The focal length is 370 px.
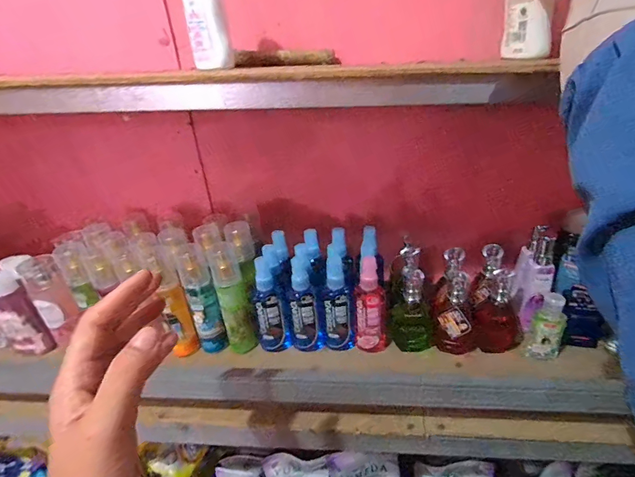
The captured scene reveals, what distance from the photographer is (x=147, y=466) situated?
2.321 feet

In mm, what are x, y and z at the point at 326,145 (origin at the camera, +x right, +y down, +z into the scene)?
(16, -150, 599)

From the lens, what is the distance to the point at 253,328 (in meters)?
0.54

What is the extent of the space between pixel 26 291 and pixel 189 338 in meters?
0.22

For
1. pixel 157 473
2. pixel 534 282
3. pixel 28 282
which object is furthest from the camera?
pixel 157 473

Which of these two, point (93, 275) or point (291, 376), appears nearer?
point (291, 376)

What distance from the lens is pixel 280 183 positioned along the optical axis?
0.64 m

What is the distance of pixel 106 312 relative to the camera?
245mm

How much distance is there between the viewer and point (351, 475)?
660 millimetres

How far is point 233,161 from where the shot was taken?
629 mm

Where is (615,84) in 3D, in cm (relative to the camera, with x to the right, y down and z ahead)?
(18.8, -9.7, 21.5)

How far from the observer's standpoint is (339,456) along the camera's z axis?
664 mm

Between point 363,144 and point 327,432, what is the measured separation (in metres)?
0.41

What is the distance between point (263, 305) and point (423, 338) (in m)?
0.22

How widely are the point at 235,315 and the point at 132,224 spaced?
0.21 metres

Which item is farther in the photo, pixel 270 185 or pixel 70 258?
pixel 270 185

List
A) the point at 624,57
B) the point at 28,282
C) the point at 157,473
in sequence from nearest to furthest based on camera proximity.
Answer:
the point at 624,57 < the point at 28,282 < the point at 157,473

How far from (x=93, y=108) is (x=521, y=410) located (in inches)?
20.97

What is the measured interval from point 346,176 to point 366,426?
370mm

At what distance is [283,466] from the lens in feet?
2.20

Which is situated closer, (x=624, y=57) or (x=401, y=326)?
(x=624, y=57)

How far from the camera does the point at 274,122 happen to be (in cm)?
60.0

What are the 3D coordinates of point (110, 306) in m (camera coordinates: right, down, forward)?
(-0.128, 0.042, 0.248)
